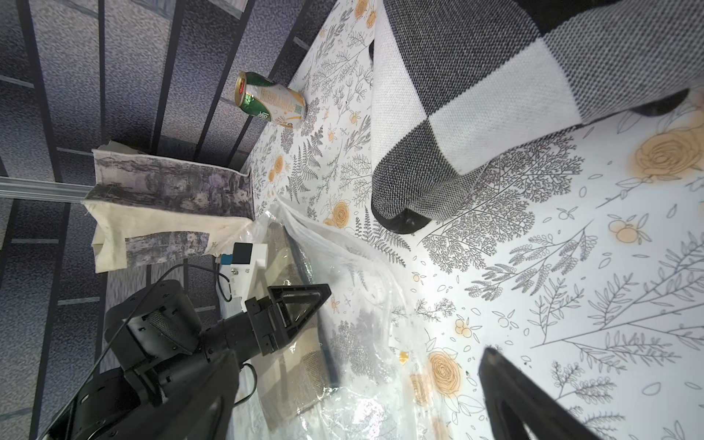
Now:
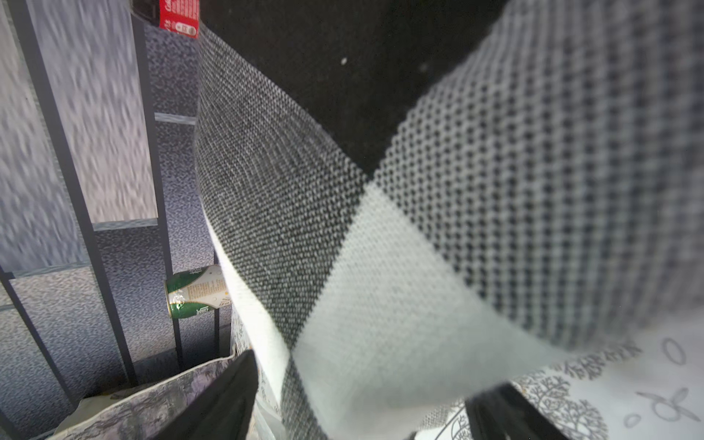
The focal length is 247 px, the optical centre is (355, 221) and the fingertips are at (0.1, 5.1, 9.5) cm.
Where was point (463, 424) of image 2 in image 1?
[454, 224]
